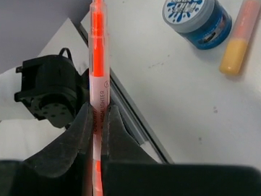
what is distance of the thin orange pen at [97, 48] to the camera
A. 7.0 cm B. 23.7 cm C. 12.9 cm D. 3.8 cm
C.
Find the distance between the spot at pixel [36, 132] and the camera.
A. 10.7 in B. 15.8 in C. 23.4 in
C.
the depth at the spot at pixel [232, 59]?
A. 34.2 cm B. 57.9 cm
A.
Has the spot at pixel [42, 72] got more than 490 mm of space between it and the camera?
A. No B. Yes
A.
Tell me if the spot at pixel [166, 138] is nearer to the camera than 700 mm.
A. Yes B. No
A.
